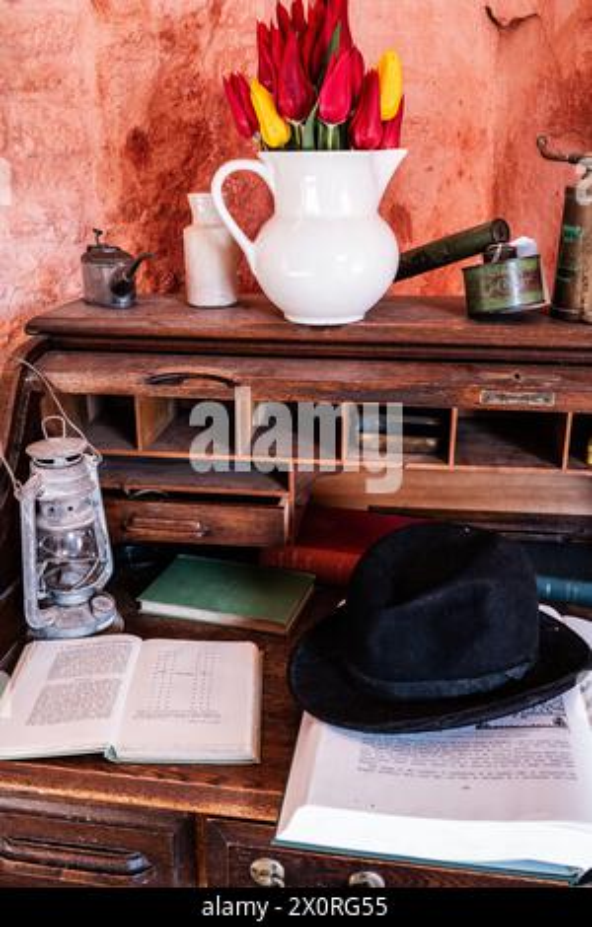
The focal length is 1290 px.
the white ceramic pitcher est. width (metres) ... 0.21
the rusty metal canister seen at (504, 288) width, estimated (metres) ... 0.09
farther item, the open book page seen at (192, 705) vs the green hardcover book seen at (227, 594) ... green hardcover book
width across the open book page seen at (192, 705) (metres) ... 0.15
